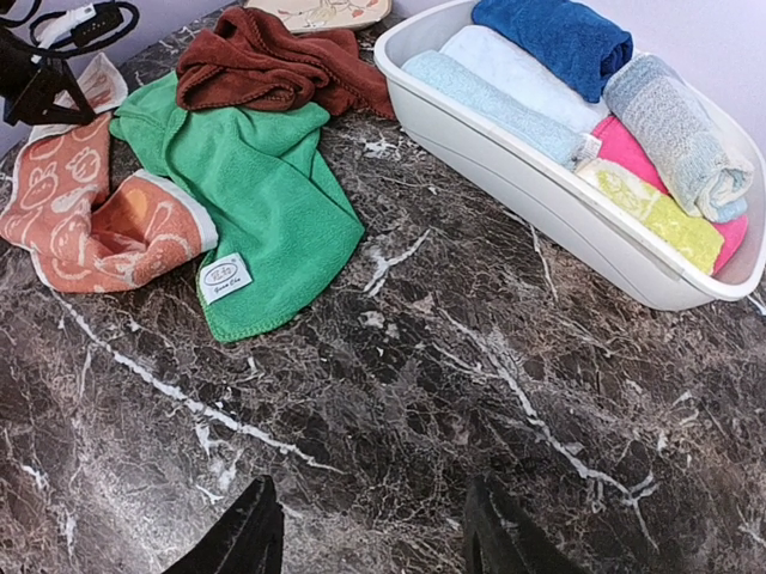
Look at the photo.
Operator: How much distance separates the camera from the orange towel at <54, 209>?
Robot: 25.8 centimeters or so.
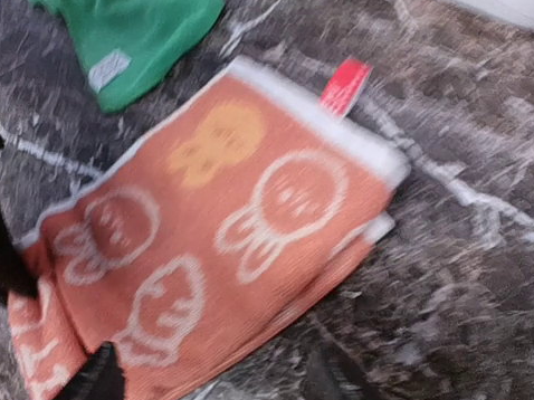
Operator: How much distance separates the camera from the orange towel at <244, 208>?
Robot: 18.4 centimeters or so.
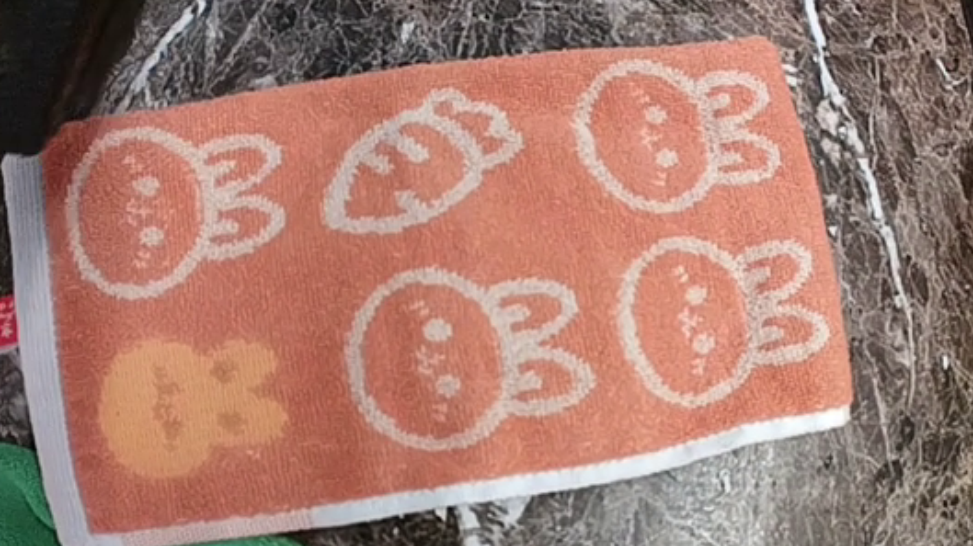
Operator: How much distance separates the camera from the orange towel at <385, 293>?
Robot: 17.3 centimeters or so.
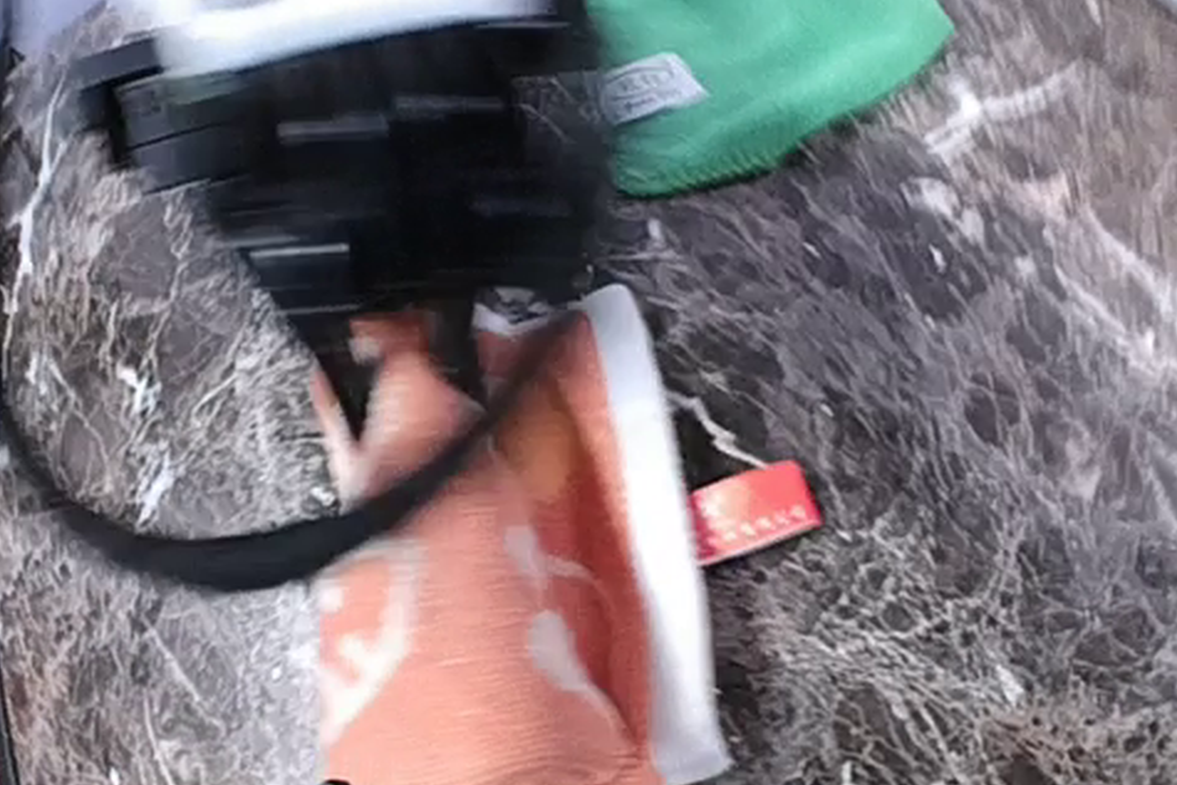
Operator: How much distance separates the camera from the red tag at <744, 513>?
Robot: 18.5 centimeters or so.
